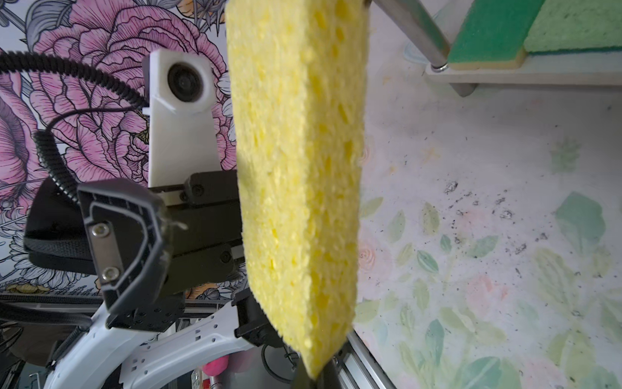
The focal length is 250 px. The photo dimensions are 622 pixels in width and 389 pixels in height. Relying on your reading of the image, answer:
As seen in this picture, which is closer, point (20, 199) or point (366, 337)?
point (366, 337)

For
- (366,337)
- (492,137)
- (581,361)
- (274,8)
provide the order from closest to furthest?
1. (274,8)
2. (581,361)
3. (492,137)
4. (366,337)

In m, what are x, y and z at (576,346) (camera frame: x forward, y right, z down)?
(0.201, 0.226, 0.120)

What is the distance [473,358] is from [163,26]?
25.86 inches

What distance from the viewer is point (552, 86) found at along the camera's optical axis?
0.270m

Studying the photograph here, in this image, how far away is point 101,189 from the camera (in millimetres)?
115

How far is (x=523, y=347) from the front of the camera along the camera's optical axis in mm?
226

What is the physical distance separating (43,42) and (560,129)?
0.698m

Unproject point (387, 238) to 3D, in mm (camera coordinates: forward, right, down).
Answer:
(382, 117, 65)

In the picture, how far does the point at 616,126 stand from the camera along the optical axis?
0.737ft

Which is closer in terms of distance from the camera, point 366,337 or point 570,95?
point 570,95

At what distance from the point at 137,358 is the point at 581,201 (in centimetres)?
55.8

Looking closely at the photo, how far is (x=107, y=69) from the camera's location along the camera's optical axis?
46.4 cm

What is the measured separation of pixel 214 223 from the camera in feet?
0.581

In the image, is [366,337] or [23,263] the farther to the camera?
[23,263]

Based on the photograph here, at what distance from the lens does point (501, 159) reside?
289mm

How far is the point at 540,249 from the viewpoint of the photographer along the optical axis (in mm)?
238

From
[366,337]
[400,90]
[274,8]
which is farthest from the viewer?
[400,90]

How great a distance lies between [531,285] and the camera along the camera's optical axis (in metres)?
0.236

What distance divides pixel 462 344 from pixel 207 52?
0.609 meters

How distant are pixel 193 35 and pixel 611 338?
673 mm

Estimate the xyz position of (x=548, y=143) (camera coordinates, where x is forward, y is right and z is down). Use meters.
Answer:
(0.259, 0.241, -0.048)

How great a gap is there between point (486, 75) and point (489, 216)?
5.46 inches
